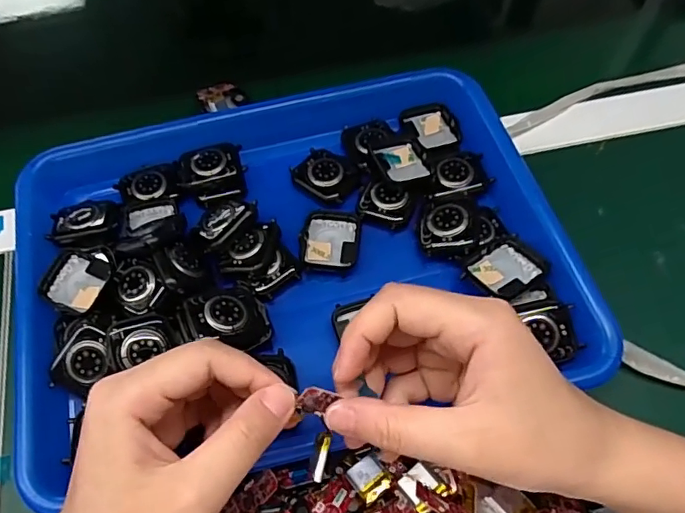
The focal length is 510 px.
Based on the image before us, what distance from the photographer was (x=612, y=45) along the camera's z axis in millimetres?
975

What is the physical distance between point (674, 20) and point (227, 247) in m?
0.916

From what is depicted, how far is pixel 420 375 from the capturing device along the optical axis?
0.808 feet

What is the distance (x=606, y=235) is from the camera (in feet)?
1.256

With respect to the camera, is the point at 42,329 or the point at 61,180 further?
the point at 61,180

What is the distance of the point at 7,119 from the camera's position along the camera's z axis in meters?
1.501

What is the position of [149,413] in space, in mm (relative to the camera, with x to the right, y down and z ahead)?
(-72, 58, 180)

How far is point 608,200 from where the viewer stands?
1.286 feet

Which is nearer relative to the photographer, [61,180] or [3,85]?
[61,180]

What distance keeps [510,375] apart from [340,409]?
67 mm

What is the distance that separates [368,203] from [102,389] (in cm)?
21.8

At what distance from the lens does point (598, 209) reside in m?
0.390

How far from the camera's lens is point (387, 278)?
33.6cm

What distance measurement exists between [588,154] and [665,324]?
5.38 inches

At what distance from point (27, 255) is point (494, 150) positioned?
31.1 centimetres

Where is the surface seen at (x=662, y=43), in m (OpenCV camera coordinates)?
(0.511, -0.339, 0.931)

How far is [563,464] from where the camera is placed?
0.201m

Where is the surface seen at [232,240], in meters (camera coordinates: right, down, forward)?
(-0.070, -0.009, 0.323)

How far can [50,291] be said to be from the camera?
0.294 meters

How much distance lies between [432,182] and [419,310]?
16.9 cm

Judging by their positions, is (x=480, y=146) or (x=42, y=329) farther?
(x=480, y=146)

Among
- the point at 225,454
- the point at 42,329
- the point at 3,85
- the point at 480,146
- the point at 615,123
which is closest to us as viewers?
the point at 225,454

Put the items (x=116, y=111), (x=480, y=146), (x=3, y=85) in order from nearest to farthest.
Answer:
(x=480, y=146), (x=3, y=85), (x=116, y=111)
